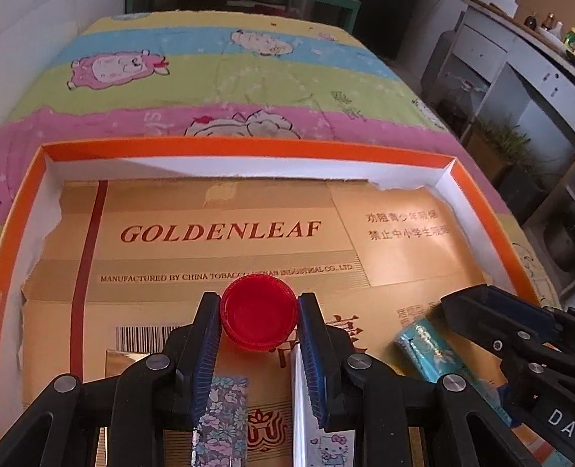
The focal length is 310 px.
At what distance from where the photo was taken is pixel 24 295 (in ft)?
0.361

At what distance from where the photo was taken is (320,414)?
72 millimetres

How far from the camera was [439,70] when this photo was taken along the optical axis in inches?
52.17

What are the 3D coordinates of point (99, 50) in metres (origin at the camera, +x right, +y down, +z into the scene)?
(-0.233, -0.230, 0.294)

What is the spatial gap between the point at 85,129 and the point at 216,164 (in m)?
0.120

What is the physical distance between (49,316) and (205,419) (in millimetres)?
87

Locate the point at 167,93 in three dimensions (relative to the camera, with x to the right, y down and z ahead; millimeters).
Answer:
(-107, -127, 249)

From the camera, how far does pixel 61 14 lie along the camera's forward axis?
28.2cm

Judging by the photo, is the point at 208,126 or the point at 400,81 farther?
the point at 400,81

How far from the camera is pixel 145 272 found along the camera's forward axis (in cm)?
14.2

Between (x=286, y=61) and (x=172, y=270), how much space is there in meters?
0.312

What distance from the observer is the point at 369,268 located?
175 millimetres

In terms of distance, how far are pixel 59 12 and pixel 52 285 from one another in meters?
0.428

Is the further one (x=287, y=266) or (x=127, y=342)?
(x=287, y=266)

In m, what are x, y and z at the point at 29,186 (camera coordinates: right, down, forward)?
(-0.136, -0.024, 0.123)

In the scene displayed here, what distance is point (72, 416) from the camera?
5.0 centimetres

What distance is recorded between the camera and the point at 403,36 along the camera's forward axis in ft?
6.297

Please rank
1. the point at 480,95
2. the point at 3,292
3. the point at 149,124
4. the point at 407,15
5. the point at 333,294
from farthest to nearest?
1. the point at 407,15
2. the point at 480,95
3. the point at 149,124
4. the point at 333,294
5. the point at 3,292

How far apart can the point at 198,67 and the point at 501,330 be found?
1.133 ft

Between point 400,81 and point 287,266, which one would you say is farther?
point 400,81

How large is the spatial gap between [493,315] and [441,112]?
1.607 meters

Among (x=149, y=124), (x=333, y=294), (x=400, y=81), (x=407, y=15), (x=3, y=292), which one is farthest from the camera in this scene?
(x=407, y=15)

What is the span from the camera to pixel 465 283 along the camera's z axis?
0.185 meters
